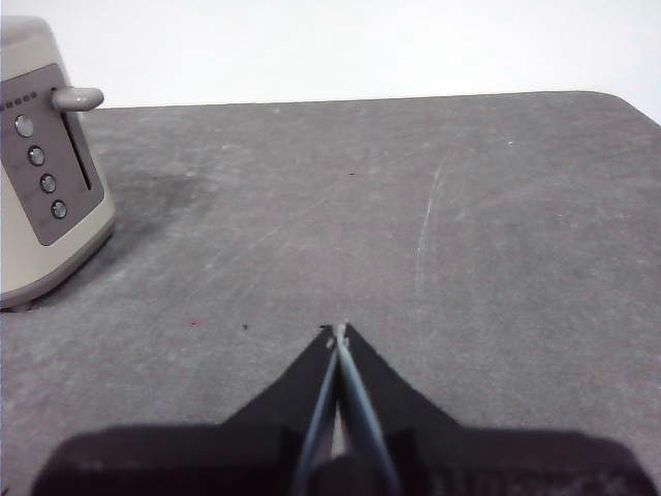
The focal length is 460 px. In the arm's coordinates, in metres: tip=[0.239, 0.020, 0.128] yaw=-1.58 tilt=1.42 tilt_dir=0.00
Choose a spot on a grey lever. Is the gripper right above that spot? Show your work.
Grey lever: at (76, 97)
Where the gripper would land: below the picture
Offset right in the picture ≈ -0.184 m
Offset up in the picture ≈ 0.244 m
Picture right, in the arm's axes = (cos(yaw), sin(yaw)) = (cos(-1.58), sin(-1.58)) = (-0.009, -1.000)
Picture up, in the arm's axes = (-sin(yaw), cos(yaw)) = (1.000, -0.009)
Move = offset right * picture right + offset up * picture up = -0.184 * (-0.009, -1.000) + 0.244 * (1.000, -0.009) = (0.246, 0.182) m
New position = tip + move = (0.239, 0.020) + (0.246, 0.182) = (0.485, 0.202) m
Length of the move = sqrt(0.246^2 + 0.182^2) = 0.306 m
Lined up (within 0.02 m)? 0.306 >= 0.02, so no
